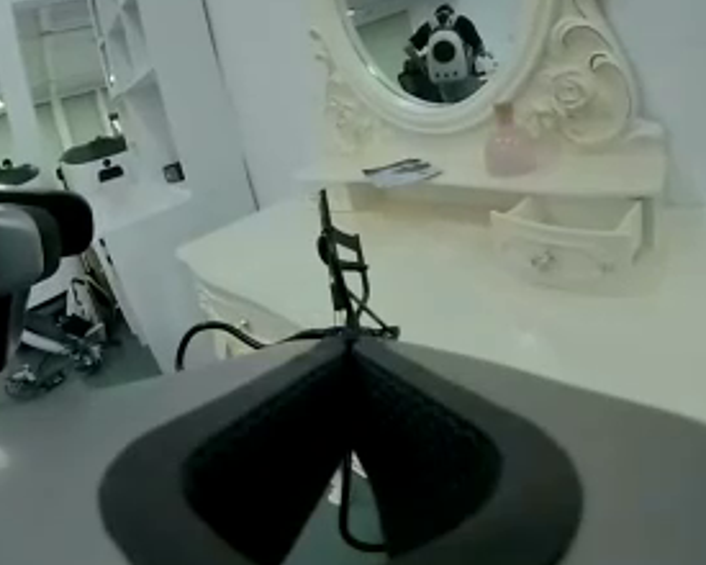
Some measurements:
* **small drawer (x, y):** column 571, row 234
